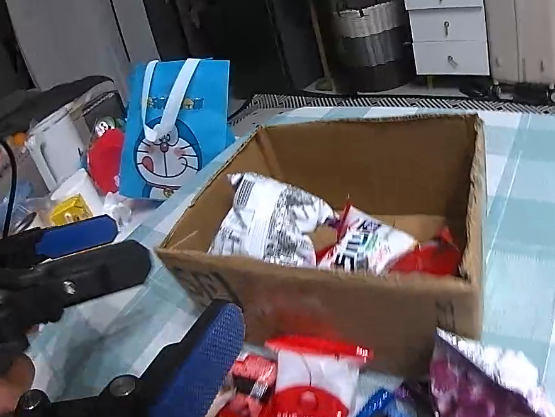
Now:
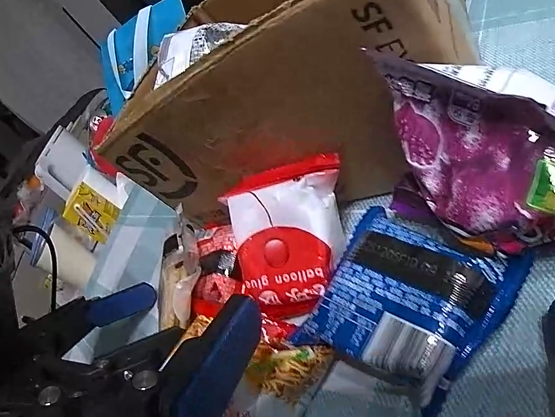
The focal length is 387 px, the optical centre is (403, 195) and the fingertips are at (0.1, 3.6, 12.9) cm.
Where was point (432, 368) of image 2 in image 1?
out of view
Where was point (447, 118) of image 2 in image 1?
[466, 375]
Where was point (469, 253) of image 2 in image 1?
out of view
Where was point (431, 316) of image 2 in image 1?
out of view
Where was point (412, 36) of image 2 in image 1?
[462, 322]
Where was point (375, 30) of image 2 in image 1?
[442, 312]
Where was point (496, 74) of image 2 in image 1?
[504, 359]
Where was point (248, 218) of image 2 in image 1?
[293, 374]
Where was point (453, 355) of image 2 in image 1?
out of view
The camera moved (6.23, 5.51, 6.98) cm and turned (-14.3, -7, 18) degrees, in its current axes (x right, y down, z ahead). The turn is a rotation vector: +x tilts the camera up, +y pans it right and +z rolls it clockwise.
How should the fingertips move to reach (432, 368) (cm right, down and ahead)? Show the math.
In image 1: out of view, so can't triangulate
Estimated depth ≈ 11.9 cm
Right of the camera ≈ 1.0 cm
Down from the camera ≈ 5.8 cm
From the fingertips = (right, down, depth) - fingertips = (1.0, 5.8, 11.9) - (0.1, 3.6, 12.9) = (0.9, 2.2, -1.0) cm
Between the fingers? maybe
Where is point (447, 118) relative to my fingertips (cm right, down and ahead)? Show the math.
In image 1: (466, 375)
Lens distortion: too large to triangulate
Estimated depth ≈ 12.6 cm
Right of the camera = (x - centre x) * depth / focal length = (447 - 403) * 12.6 / 387 = 1.4 cm
Down from the camera = (y - centre y) * depth / focal length = (118 - 195) * 12.6 / 387 = -2.5 cm
From the fingertips = (right, down, depth) - fingertips = (1.4, -2.5, 12.6) - (0.1, 3.6, 12.9) = (1.3, -6.1, -0.3) cm
Between the fingers? no
